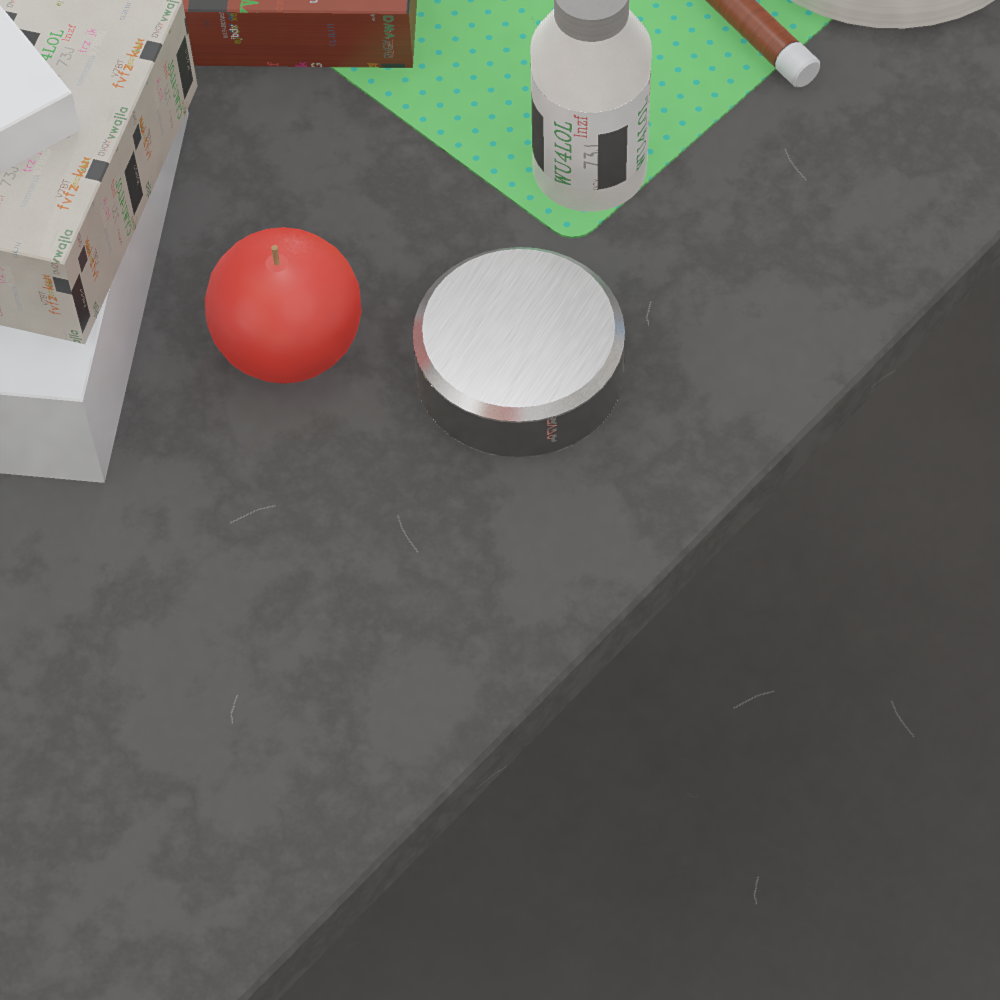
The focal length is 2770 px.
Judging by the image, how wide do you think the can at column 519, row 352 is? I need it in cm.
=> 8
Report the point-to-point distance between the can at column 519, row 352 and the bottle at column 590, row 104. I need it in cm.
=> 11
